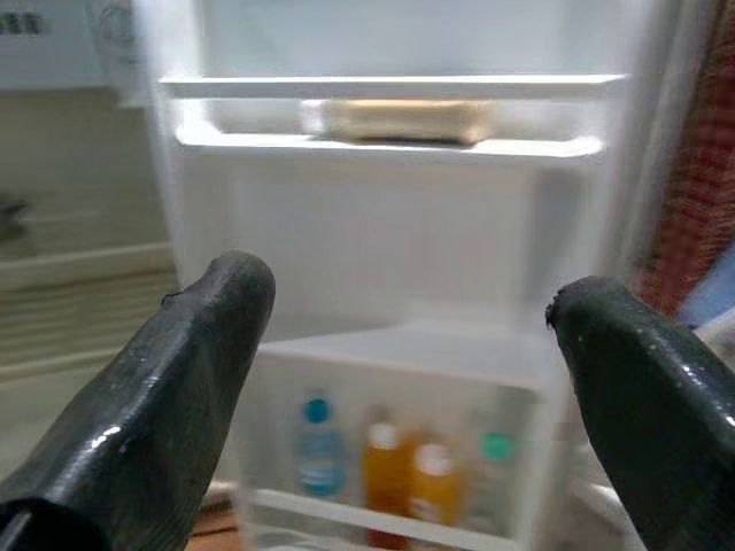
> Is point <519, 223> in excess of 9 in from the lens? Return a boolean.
True
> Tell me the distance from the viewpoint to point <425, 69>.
373 mm.
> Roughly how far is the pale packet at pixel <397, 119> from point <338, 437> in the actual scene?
403 mm.
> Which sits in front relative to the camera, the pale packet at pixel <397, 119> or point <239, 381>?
Point <239, 381>.
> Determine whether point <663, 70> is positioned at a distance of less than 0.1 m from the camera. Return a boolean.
False
